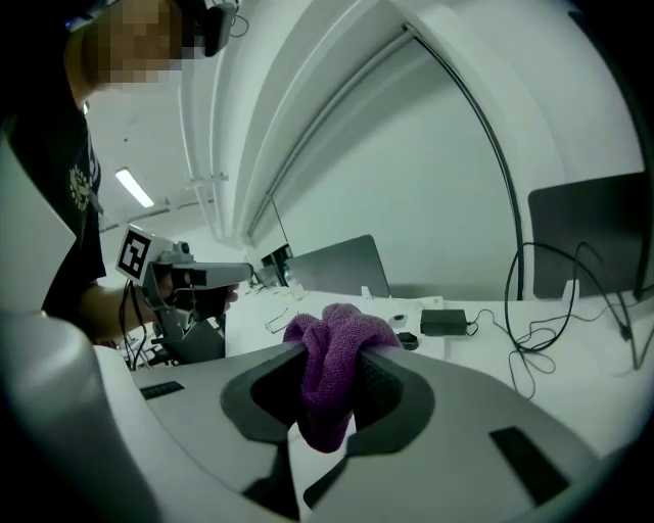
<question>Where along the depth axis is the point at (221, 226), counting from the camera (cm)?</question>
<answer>I'd say 254.0 centimetres.</answer>
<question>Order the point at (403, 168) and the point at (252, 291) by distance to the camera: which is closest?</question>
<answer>The point at (403, 168) is nearer.</answer>
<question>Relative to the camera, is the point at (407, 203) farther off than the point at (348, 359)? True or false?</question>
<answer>True.</answer>
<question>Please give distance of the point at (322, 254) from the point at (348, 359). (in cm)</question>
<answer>Just about 67.7 centimetres.</answer>
